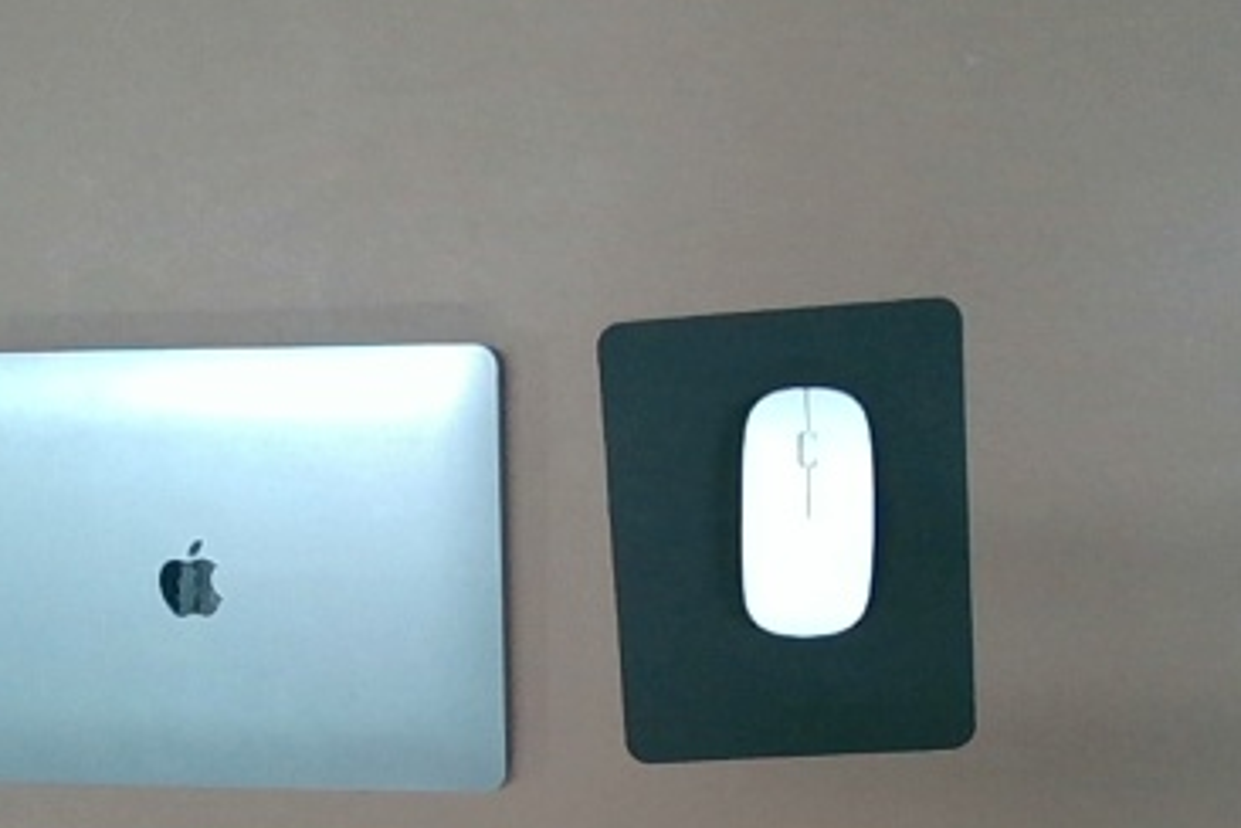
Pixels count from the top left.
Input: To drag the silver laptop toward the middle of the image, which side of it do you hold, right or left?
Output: right
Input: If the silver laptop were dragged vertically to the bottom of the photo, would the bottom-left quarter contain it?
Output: yes
